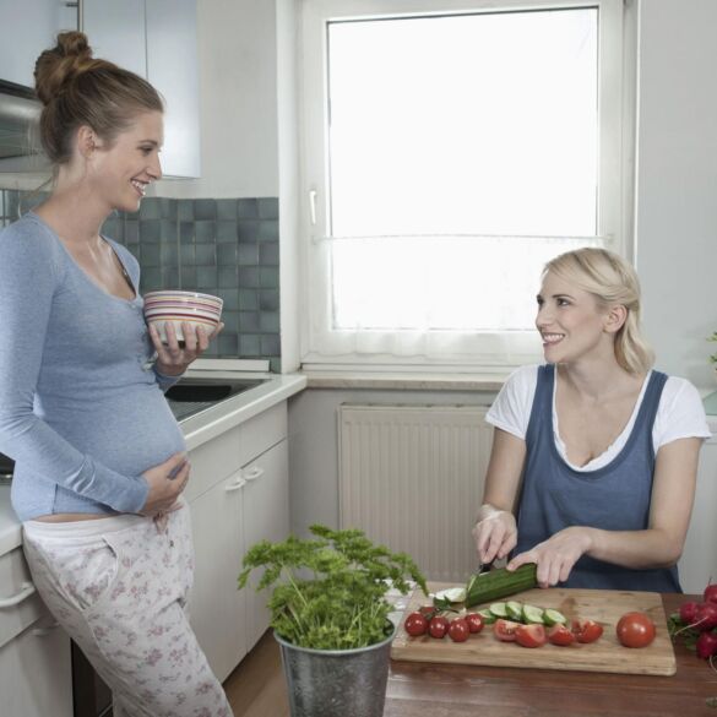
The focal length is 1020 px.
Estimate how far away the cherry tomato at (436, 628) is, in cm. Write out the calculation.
Edge pixels: (438, 615), (438, 639)
Physical span: about 3.4 cm
Apparent span = 639 - 615 = 24 px
Depth = focal length * physical span / apparent span = 1020 * 3.4 / 24 = 144.5 cm
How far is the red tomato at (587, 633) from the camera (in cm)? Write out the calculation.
Edge pixels: (572, 631), (603, 631)
Physical span: about 4.5 cm
Apparent span = 603 - 572 = 31 px
Depth = focal length * physical span / apparent span = 1020 * 4.5 / 31 = 148.1 cm
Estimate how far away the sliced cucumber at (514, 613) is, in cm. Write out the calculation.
Edge pixels: (513, 600), (513, 621)
Physical span: about 3.1 cm
Apparent span = 621 - 600 = 21 px
Depth = focal length * physical span / apparent span = 1020 * 3.1 / 21 = 150.6 cm
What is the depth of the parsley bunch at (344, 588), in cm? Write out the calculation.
Edge pixels: (238, 588), (426, 588)
Physical span: about 19.3 cm
Apparent span = 426 - 238 = 188 px
Depth = focal length * physical span / apparent span = 1020 * 19.3 / 188 = 104.7 cm
